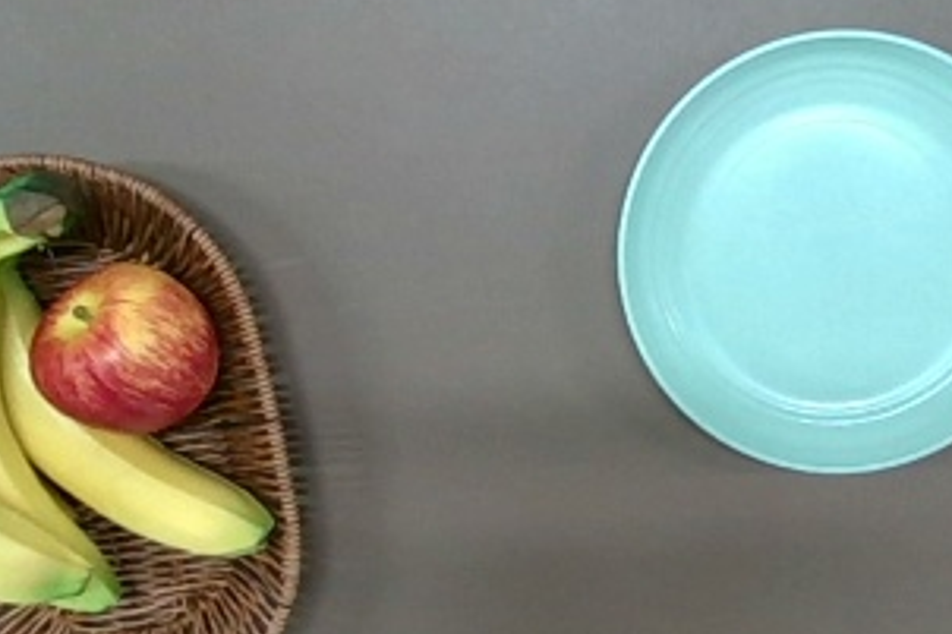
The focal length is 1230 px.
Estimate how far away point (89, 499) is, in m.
0.560
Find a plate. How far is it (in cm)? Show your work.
Position in the image: (846, 222)
Opposite edges: (841, 33), (841, 471)
Size in the image = 471 - 33 = 438 px
True size: about 19.6 cm
Depth = focal length * true size / size in the image = 1230 * 19.6 / 438 = 55.0 cm
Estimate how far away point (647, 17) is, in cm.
55.4
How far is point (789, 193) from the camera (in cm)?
55.9
